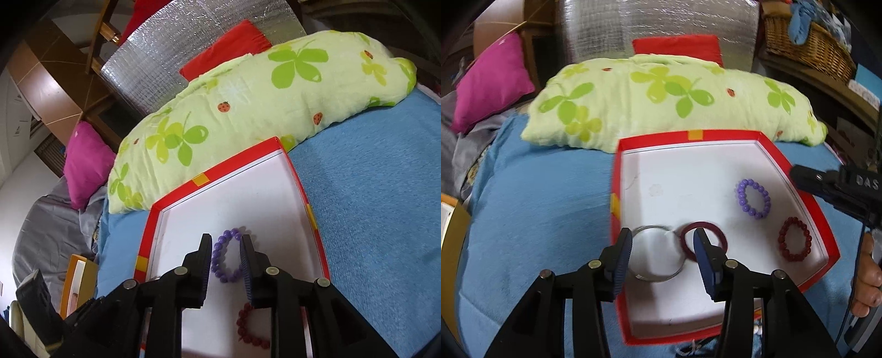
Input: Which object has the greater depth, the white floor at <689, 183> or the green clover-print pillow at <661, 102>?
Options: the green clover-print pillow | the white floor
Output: the green clover-print pillow
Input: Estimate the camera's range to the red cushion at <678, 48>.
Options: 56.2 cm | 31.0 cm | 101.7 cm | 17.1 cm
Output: 56.2 cm
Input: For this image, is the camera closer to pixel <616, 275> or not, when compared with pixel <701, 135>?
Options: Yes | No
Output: Yes
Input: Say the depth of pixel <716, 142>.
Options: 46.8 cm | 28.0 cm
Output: 28.0 cm
